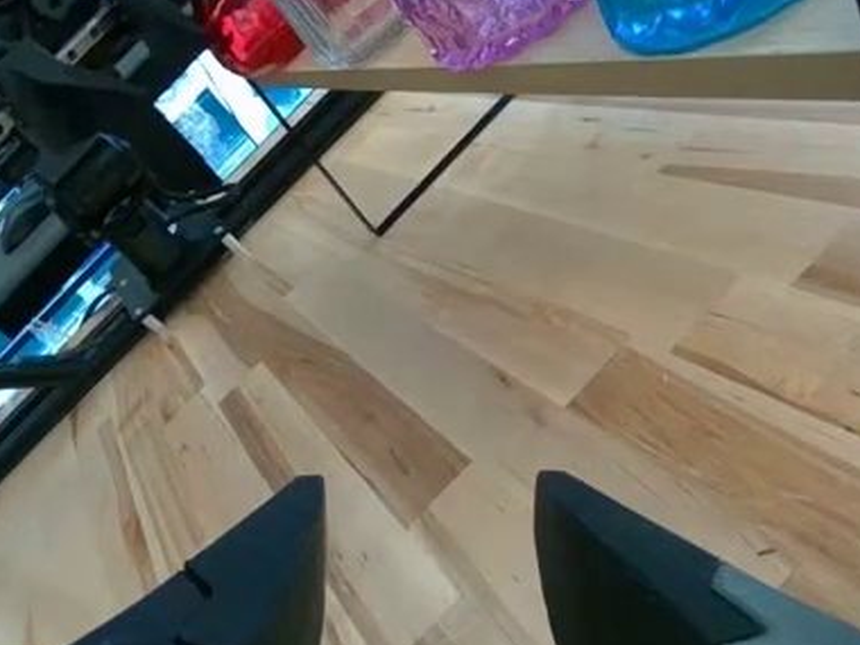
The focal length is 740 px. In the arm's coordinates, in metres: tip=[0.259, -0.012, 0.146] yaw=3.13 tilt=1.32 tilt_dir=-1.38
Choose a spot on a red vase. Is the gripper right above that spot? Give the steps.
Red vase: pixel (254, 46)
Going straight down, the gripper lands: below the image
Error right in the image: about -0.072 m
Error up in the image: about 0.351 m
Image right, in the arm's axes = (cos(yaw), sin(yaw)) = (cos(3.13), sin(3.13)) = (-1.000, 0.012)
Image up, in the arm's axes = (-sin(yaw), cos(yaw)) = (-0.012, -1.000)
Move = error right * image right + error up * image up = -0.072 * (-1.000, 0.012) + 0.351 * (-0.012, -1.000) = (0.068, -0.352) m
Goal = tip + move = (0.259, -0.012) + (0.068, -0.352) = (0.327, -0.364) m
Length of the move = sqrt(0.068^2 + (-0.352)^2) = 0.359 m
Lined up (within 0.02 m)? 0.359 >= 0.02, so no
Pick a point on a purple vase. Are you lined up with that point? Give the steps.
Purple vase: pixel (480, 12)
Going straight down, the gripper lands: below the image
Error right in the image: about 0.038 m
Error up in the image: about 0.166 m
Image right, in the arm's axes = (cos(yaw), sin(yaw)) = (cos(3.13), sin(3.13)) = (-1.000, 0.012)
Image up, in the arm's axes = (-sin(yaw), cos(yaw)) = (-0.012, -1.000)
Move = error right * image right + error up * image up = 0.038 * (-1.000, 0.012) + 0.166 * (-0.012, -1.000) = (-0.040, -0.166) m
Goal = tip + move = (0.259, -0.012) + (-0.040, -0.166) = (0.219, -0.178) m
Length of the move = sqrt((-0.040)^2 + (-0.166)^2) = 0.171 m
Lined up (within 0.02 m)? 0.171 >= 0.02, so no
